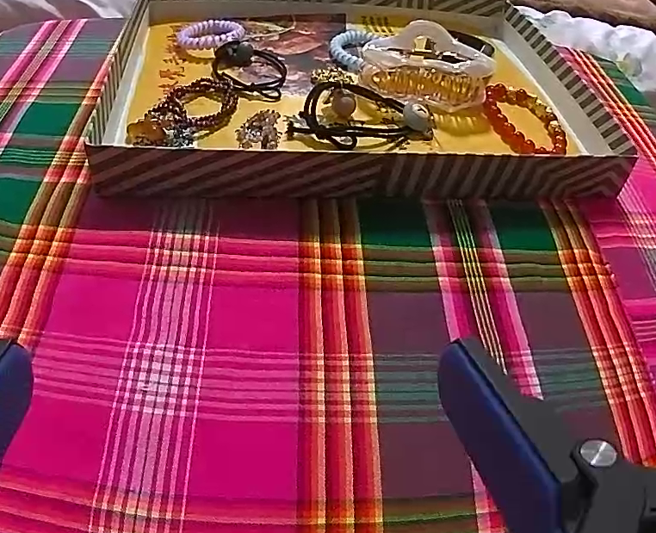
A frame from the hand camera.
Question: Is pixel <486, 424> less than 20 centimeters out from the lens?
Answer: Yes

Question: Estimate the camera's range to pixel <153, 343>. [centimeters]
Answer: Around 21.1 centimeters

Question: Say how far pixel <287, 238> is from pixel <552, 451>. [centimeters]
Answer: Around 19.3 centimeters

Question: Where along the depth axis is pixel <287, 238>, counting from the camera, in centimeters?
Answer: Around 25.8 centimeters

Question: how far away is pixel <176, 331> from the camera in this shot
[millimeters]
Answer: Around 217 millimeters

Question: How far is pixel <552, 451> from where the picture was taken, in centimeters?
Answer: Around 8.0 centimeters

